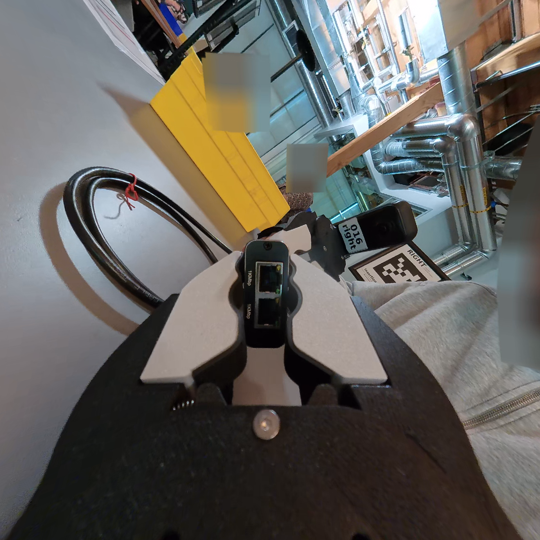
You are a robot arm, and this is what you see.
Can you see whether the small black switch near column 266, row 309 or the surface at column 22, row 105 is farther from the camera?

The surface at column 22, row 105 lies farther out.

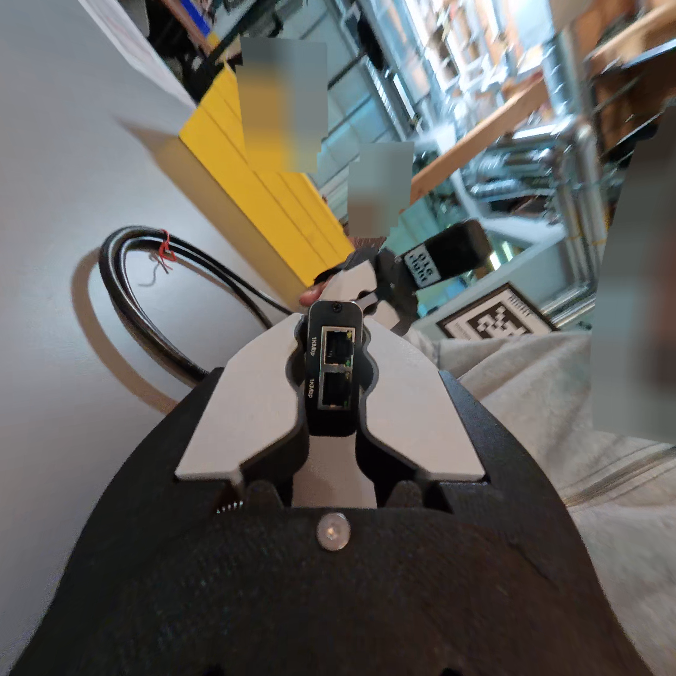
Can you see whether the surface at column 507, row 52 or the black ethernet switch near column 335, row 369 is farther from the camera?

The surface at column 507, row 52 lies farther out.

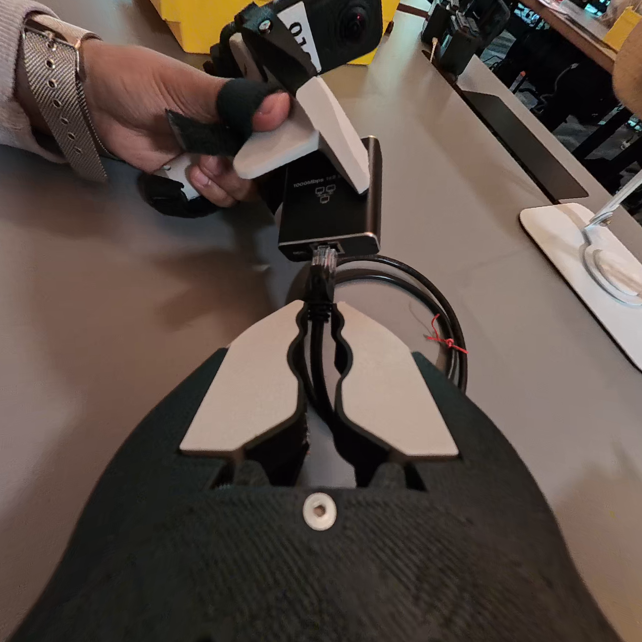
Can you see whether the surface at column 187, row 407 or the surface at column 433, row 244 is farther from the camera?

The surface at column 433, row 244 lies farther out.

